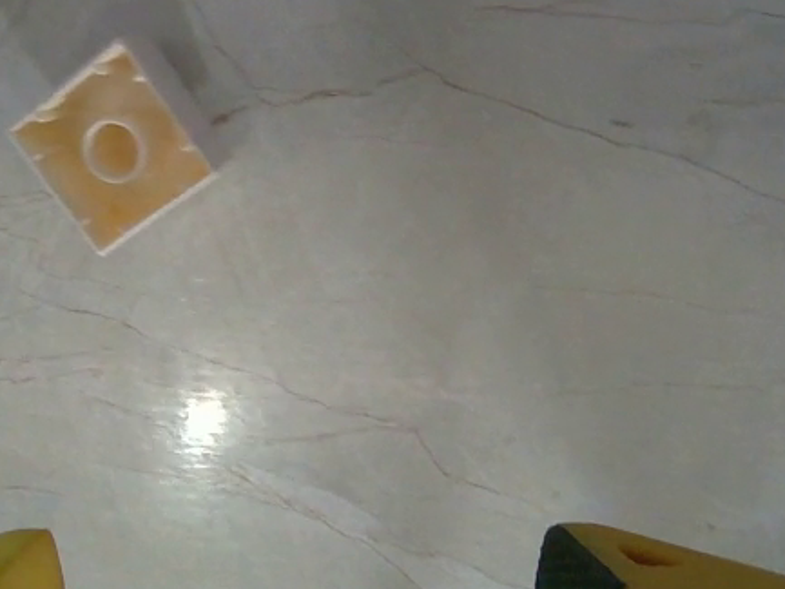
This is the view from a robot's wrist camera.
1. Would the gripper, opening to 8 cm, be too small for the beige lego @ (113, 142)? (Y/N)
N
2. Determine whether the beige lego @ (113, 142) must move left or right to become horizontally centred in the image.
Right
